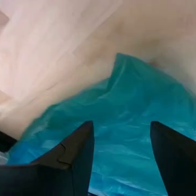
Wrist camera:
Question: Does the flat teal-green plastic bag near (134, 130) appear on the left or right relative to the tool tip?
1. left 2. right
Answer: 2.

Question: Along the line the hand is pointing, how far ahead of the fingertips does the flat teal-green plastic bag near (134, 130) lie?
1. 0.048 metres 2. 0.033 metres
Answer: 1.

